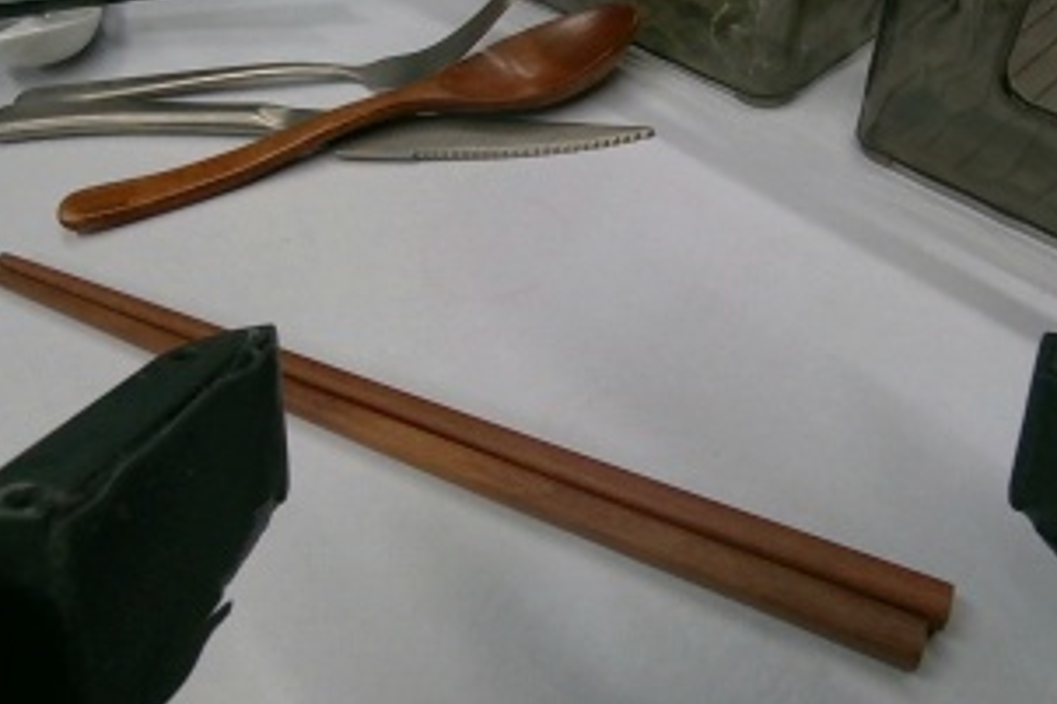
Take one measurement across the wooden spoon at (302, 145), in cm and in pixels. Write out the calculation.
True span ≈ 17.8 cm
Edges: (65, 224), (633, 35)
Apparent span = √((633 − 65)² + (224 − 35)²) = 599 px
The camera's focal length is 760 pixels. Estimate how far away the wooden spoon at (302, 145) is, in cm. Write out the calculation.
Distance = focal length × true span ÷ apparent span = 760 × 17.8 ÷ 599 = 22.6 cm
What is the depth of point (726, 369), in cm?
16.6
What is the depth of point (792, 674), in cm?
12.4
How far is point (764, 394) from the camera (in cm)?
16.1
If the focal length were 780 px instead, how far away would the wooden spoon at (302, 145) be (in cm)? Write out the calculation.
Distance = focal length × true span ÷ apparent span = 780 × 17.8 ÷ 599 = 23.2 cm
